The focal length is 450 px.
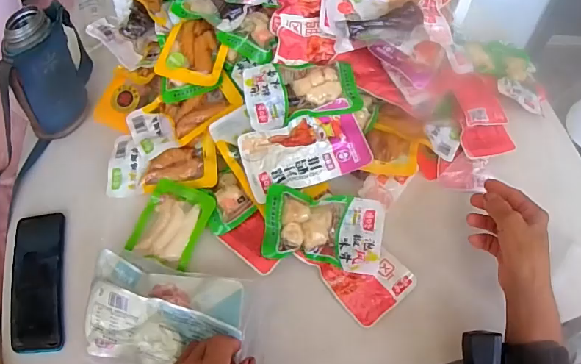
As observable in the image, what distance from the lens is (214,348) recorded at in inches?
14.17

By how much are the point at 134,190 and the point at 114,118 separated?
3.98 inches

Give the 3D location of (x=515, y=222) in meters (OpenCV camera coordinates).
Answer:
(0.211, 0.039, 0.386)

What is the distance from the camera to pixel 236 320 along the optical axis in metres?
0.421

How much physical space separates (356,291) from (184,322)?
0.584 feet

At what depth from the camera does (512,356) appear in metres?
0.342

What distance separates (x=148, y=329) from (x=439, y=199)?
349 mm

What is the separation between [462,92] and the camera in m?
0.543

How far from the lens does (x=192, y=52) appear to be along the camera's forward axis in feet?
1.721

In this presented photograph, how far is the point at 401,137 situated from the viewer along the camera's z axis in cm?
52.3

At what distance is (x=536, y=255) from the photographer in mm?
363

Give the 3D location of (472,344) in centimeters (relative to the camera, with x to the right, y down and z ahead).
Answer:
(15.2, 14.5, 35.3)

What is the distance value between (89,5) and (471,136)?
63.5 centimetres

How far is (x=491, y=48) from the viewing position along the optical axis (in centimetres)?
60.7

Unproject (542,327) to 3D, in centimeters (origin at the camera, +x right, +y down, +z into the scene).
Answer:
(21.8, 13.4, 34.1)

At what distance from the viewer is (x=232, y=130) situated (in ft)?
1.723

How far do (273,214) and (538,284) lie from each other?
0.270 meters
